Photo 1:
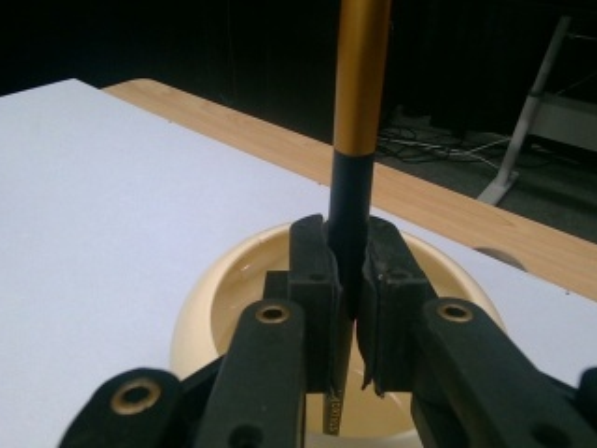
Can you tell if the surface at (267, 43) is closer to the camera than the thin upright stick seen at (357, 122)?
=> nope
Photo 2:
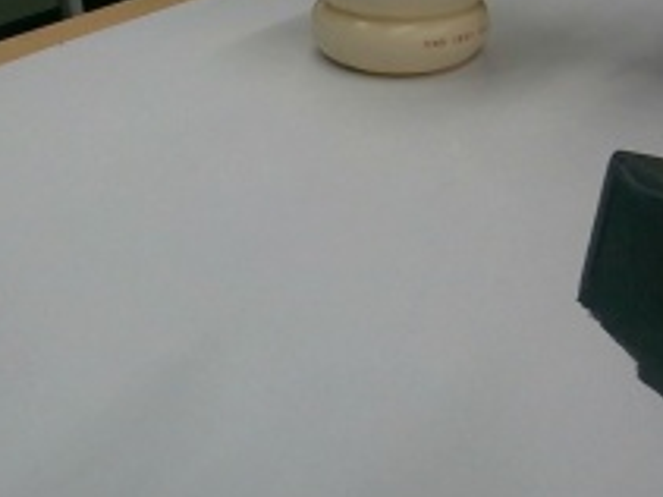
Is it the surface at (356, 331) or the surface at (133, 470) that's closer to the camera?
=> surface at (133, 470)
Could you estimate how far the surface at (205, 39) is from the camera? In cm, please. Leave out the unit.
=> 44.2
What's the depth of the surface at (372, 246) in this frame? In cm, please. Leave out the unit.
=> 26.9
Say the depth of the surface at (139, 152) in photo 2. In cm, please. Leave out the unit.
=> 32.3
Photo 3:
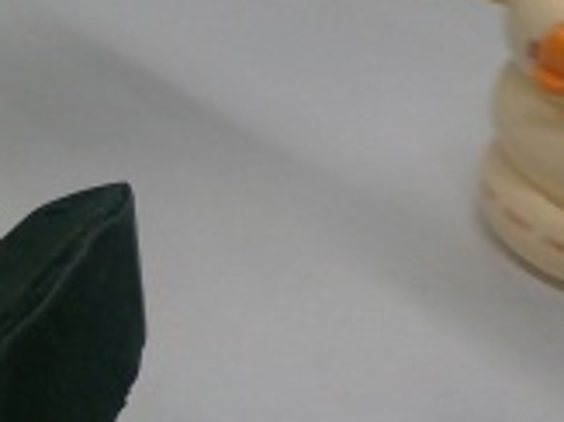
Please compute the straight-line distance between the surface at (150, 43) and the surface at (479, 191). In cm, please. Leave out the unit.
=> 21.6
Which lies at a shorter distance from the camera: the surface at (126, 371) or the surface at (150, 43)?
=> surface at (126, 371)
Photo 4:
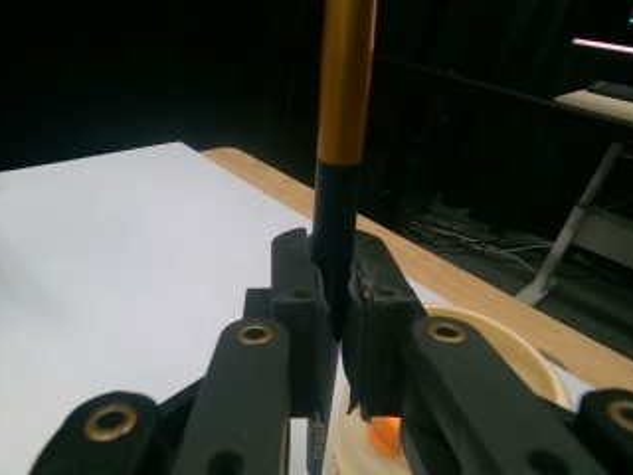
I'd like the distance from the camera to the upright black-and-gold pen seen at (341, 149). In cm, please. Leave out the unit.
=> 7.8
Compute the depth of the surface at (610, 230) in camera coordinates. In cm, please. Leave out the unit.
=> 151.8
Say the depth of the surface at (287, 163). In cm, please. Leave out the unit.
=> 162.4
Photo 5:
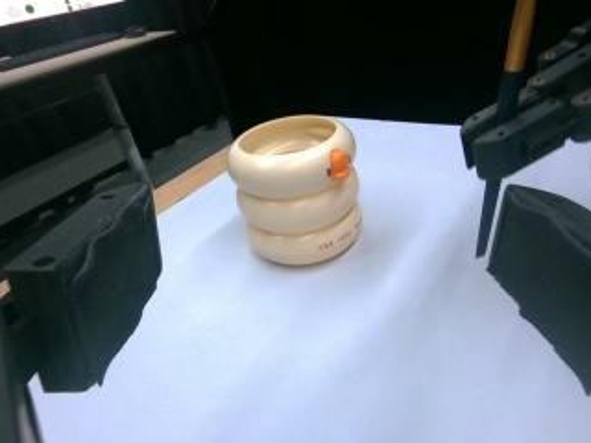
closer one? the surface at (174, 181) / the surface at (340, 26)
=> surface at (174, 181)
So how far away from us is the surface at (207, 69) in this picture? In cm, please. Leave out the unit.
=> 243.7
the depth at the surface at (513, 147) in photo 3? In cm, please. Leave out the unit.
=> 25.1
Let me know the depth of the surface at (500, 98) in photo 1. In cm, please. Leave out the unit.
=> 173.9
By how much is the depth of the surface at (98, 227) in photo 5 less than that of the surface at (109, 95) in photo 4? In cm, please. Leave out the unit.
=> 108.7
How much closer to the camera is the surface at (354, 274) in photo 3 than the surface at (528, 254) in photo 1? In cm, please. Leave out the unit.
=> 5.3
